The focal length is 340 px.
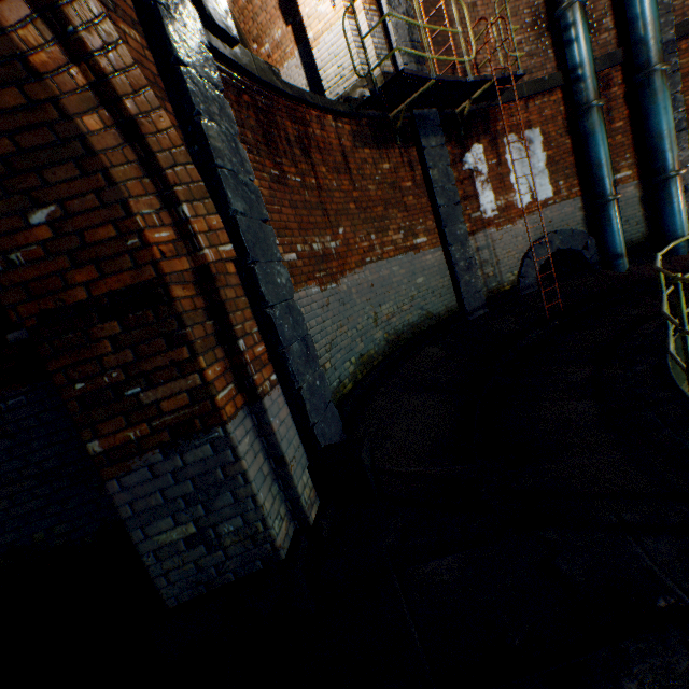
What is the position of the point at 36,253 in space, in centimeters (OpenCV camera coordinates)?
(-171, -50, 191)

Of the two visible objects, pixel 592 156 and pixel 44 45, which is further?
pixel 592 156

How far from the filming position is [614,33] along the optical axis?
7.53 meters

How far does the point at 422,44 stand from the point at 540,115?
3150 mm

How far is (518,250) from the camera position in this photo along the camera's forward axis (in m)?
8.16

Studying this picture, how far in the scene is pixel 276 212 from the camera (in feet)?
13.0

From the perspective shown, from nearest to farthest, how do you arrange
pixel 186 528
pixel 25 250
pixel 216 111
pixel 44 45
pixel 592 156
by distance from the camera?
pixel 44 45
pixel 25 250
pixel 186 528
pixel 216 111
pixel 592 156

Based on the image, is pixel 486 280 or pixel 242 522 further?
pixel 486 280

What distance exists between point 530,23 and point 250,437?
34.0 ft

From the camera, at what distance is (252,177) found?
3.27 metres

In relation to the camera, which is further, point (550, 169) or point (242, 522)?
point (550, 169)

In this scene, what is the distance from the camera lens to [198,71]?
9.25ft

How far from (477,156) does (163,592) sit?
352 inches

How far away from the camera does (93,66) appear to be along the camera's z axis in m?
1.79

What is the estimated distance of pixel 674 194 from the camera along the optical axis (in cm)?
753

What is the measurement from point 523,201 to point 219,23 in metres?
7.20

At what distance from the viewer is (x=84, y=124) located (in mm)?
1747

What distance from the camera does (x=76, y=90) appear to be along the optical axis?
5.74ft

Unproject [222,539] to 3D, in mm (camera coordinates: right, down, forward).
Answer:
(-842, 1346, 2373)

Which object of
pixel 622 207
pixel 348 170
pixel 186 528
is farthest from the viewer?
pixel 622 207

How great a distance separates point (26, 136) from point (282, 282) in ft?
6.31

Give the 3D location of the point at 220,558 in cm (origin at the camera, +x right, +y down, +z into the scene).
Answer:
(-86, 148, 239)

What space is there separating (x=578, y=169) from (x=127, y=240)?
32.1ft
